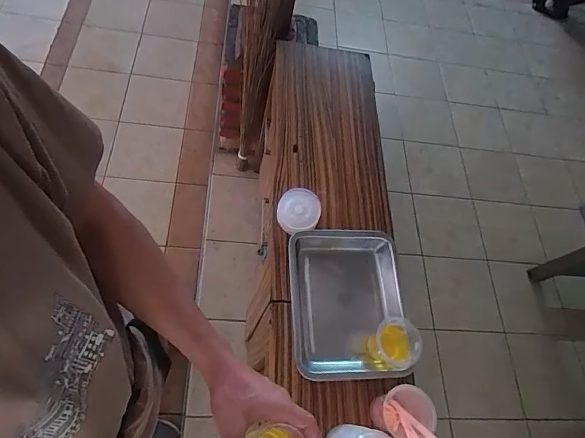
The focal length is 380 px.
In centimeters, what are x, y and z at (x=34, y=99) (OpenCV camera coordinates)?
(-22.4, -10.4, 32.3)

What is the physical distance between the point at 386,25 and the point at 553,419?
78.61 inches

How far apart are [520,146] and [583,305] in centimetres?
81.6

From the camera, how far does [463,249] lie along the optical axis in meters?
1.649

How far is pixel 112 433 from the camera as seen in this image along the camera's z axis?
387mm

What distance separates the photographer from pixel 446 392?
4.478 feet

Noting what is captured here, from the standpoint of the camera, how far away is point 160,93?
1823 mm

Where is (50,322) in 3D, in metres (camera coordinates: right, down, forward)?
(-0.184, 0.078, 0.285)

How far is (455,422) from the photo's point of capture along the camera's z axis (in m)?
1.324

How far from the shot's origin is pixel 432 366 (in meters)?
1.399

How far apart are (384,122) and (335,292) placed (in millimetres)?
1331

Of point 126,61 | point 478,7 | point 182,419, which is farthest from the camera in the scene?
point 478,7

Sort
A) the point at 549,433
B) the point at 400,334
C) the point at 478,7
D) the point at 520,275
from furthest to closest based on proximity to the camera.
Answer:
the point at 478,7, the point at 520,275, the point at 549,433, the point at 400,334

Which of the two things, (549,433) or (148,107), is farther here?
(148,107)

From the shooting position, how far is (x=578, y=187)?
6.257ft

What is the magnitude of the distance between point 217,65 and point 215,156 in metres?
0.622

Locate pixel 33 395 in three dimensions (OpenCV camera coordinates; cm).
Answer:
(-18.6, 12.6, 27.1)

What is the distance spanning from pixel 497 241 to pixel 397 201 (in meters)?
0.474

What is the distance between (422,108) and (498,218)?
65.5cm

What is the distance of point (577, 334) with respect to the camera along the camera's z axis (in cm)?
156.4

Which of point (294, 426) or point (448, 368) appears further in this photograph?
point (448, 368)

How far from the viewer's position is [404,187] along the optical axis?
169.7cm

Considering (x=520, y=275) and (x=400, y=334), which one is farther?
(x=520, y=275)
